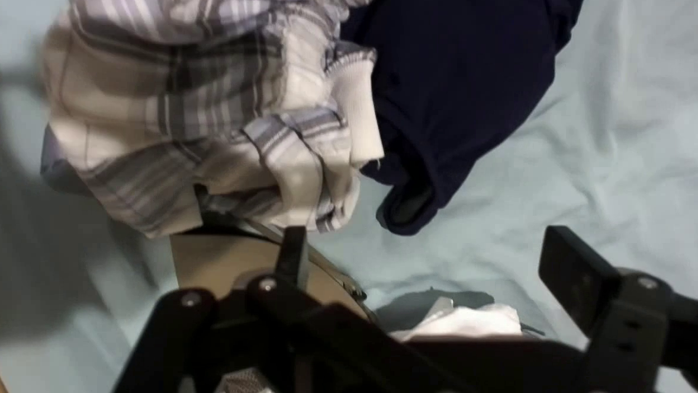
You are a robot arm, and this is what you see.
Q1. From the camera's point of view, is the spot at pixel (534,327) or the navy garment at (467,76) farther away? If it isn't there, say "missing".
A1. The spot at pixel (534,327)

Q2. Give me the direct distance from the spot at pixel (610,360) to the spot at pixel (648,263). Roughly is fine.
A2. 0.48 m

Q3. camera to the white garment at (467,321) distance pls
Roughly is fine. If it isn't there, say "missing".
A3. 0.36 m

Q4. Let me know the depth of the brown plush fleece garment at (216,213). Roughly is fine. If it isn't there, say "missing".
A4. missing

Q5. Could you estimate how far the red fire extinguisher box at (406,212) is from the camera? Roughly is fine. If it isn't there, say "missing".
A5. missing

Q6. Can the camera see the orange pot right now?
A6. No

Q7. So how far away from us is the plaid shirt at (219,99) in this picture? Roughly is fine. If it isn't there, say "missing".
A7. 0.25 m

